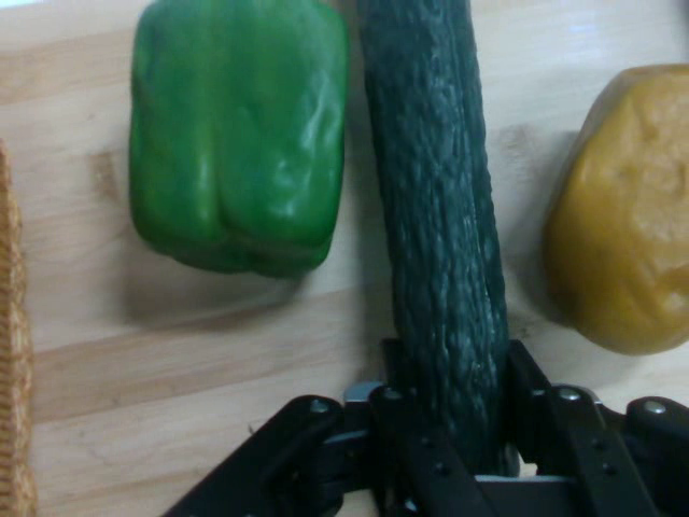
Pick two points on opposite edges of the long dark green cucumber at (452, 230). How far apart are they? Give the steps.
Actual size ~ 2.9 cm
Endpoints: (388, 238), (496, 225)
Size in the image = sqrt((496 - 388)**2 + (238 - 225)**2) = 109 px
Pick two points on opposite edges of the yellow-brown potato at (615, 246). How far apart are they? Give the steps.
Actual size ~ 8.4 cm
Endpoints: (615, 78), (615, 351)
Size in the image = 351 - 78 = 273 px
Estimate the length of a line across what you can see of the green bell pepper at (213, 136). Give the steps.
Actual size ~ 5.9 cm
Endpoints: (129, 134), (343, 140)
Size in the image = sqrt((343 - 129)**2 + (140 - 134)**2) = 214 px
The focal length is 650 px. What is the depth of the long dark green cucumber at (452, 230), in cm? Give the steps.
Depth = focal length * actual size / size in the image = 650 * 2.9 / 109 = 17.3 cm
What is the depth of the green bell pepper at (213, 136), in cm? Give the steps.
Depth = focal length * actual size / size in the image = 650 * 5.9 / 214 = 17.9 cm
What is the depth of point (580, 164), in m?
0.18
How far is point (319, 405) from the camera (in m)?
0.14
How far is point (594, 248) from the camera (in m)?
0.18
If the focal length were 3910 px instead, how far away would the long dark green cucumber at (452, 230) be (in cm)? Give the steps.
Depth = focal length * actual size / size in the image = 3910 * 2.9 / 109 = 104.0 cm
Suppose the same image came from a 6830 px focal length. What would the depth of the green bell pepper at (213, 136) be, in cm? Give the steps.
Depth = focal length * actual size / size in the image = 6830 * 5.9 / 214 = 188.3 cm
